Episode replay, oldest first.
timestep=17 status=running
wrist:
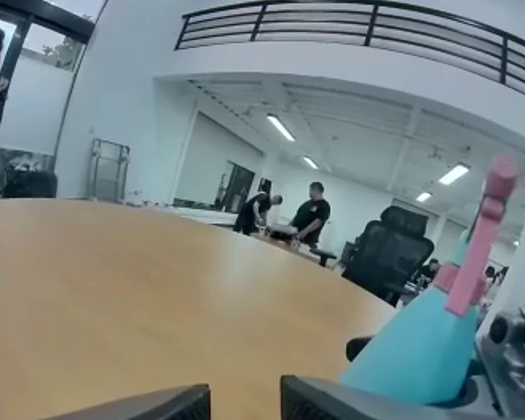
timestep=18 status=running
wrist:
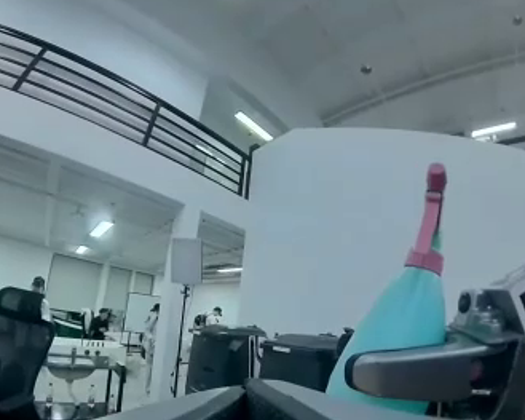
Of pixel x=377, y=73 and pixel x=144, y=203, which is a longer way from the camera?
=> pixel x=377, y=73
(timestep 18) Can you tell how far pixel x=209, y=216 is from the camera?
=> about 2.83m
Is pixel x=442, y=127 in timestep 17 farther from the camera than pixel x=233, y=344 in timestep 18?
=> yes
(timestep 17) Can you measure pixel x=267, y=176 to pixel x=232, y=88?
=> about 2.95m
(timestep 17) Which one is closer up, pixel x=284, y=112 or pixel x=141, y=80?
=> pixel x=141, y=80
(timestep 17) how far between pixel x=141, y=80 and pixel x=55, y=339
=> about 4.31m
